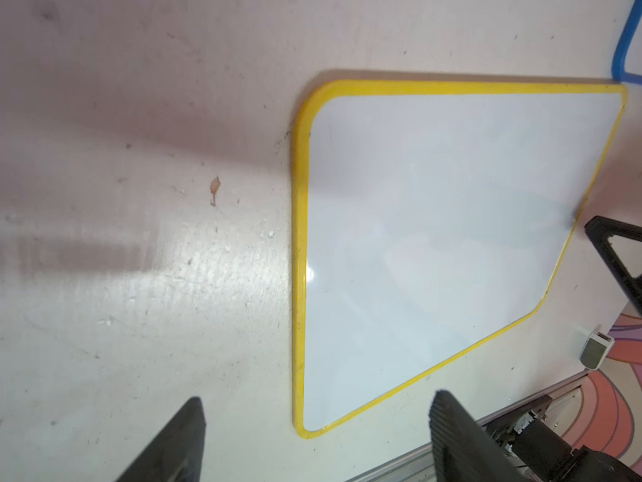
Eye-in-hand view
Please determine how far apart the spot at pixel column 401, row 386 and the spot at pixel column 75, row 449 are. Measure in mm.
222 mm
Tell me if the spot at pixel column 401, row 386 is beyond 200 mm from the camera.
yes
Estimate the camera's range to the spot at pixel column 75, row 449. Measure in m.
0.131 m
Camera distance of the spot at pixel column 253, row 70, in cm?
11.0 cm
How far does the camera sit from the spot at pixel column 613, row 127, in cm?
27.8 cm
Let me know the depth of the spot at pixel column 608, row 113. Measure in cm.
26.3 cm
